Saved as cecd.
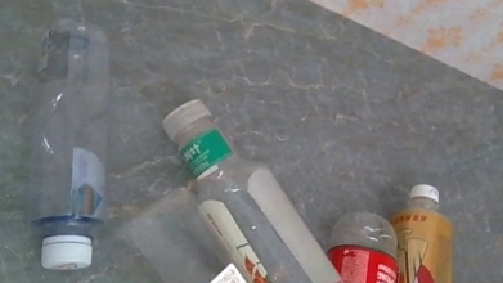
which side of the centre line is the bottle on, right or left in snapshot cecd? left
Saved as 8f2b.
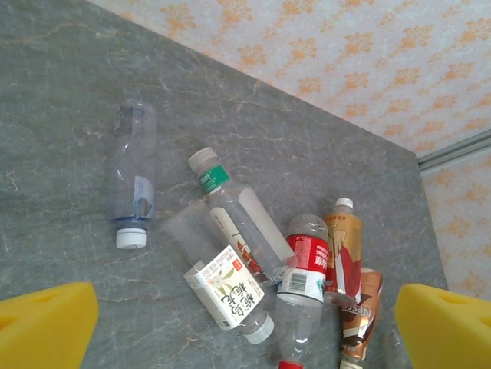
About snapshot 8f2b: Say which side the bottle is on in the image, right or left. left
